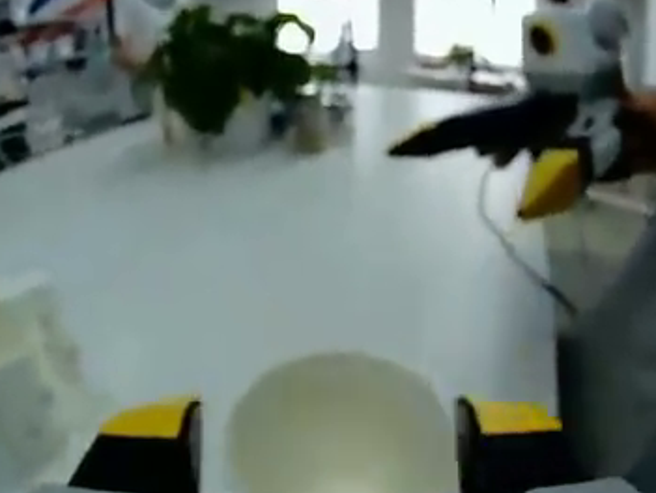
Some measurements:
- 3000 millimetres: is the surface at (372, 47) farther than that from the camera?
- Yes
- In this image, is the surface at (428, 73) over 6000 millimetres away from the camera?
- No
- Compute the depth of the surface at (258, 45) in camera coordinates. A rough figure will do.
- 643 millimetres
